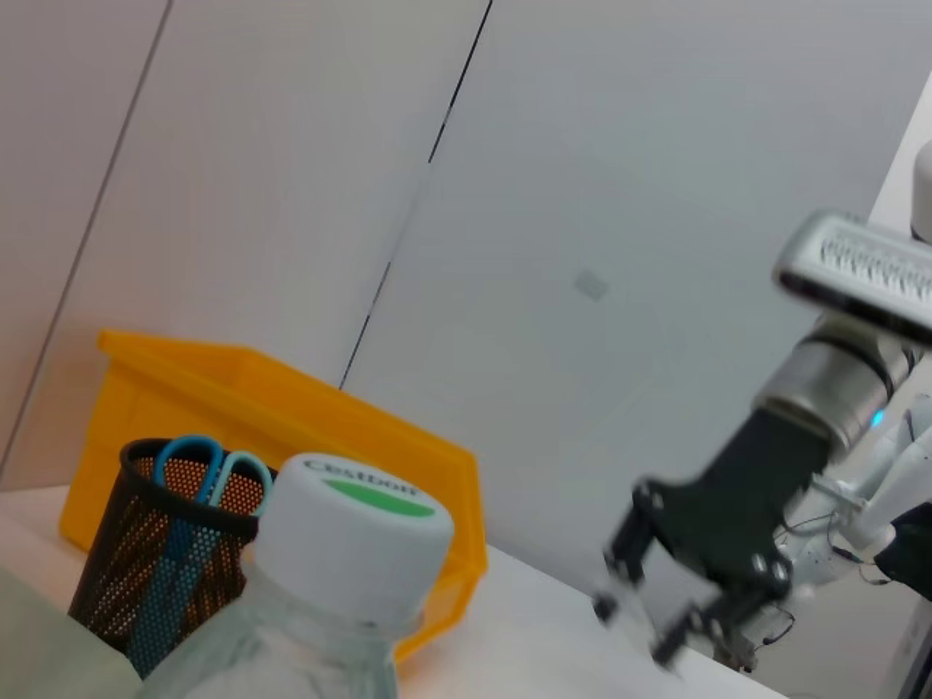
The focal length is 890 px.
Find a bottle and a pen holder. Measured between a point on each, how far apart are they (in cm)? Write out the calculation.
Bottle: at (341, 567), depth ≈ 13.7 cm
Pen holder: at (143, 596), depth ≈ 34.8 cm
Offset across the image ≈ 12.1 cm
Depth offset = 34.8 − 13.7 = 21.1 cm
Distance = √(offset across the image² + depth offset²) = √(12.1² + 21.1²) = 24.3 cm
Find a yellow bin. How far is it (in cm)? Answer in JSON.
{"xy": [166, 386], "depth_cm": 46.8}
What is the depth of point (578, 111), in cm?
85.1
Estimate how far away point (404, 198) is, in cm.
87.6
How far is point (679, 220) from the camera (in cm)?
82.2
